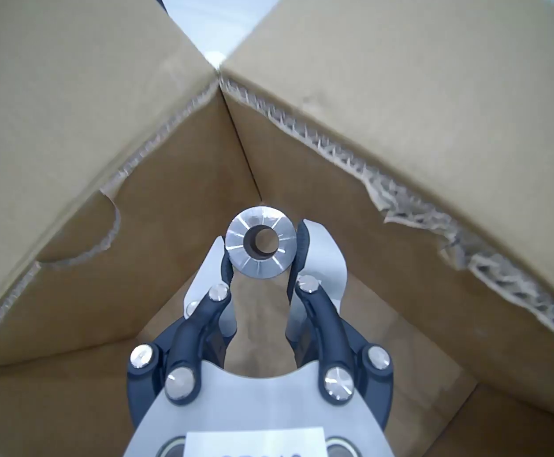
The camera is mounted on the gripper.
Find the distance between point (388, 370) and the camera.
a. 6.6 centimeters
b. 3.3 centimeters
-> a
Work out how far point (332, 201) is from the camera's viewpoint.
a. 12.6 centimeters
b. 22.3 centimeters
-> a
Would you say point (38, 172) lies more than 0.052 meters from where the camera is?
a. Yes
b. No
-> a
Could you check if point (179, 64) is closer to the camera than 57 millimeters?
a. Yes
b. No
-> b
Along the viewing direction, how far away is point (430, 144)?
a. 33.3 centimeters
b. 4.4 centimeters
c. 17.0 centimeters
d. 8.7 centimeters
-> d
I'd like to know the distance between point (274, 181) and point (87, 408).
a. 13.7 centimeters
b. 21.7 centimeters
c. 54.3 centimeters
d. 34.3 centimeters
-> b
